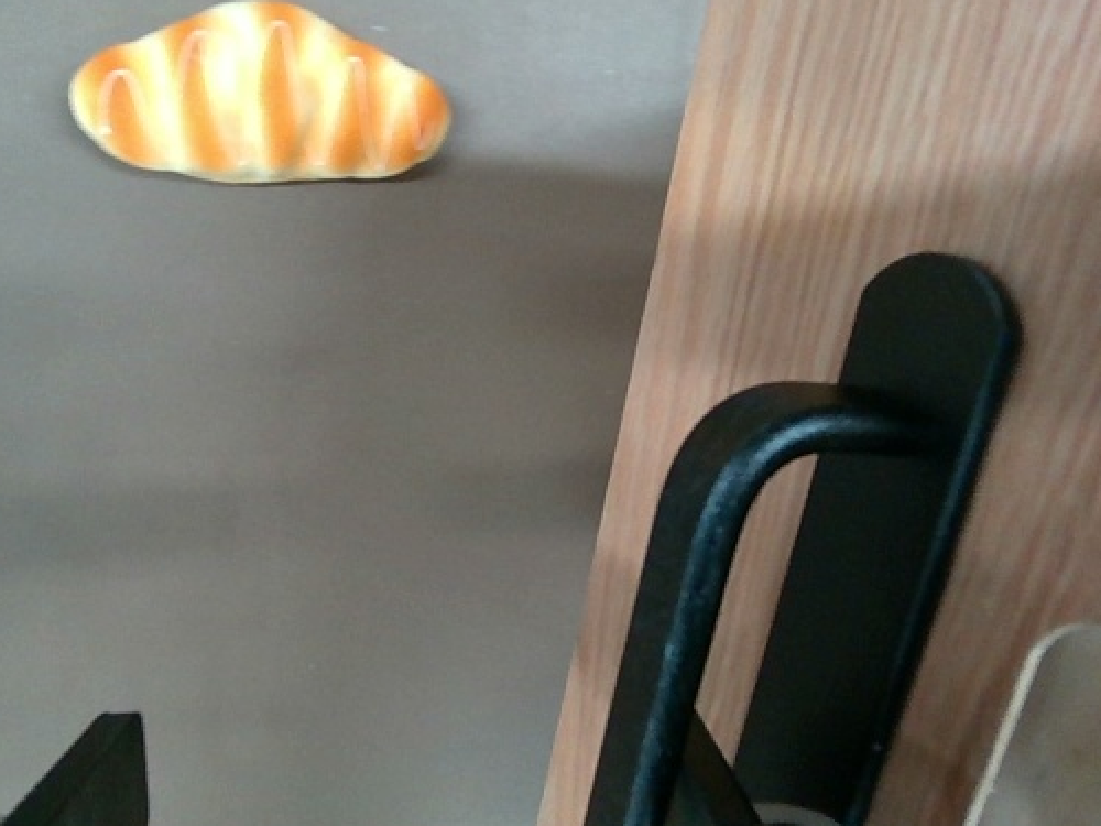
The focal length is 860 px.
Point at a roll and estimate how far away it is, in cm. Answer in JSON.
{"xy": [260, 91], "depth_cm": 29.6}
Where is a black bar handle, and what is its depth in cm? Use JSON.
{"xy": [714, 593], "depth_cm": 12.0}
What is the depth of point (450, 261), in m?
0.364
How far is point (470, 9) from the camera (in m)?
0.337
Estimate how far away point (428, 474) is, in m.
0.390
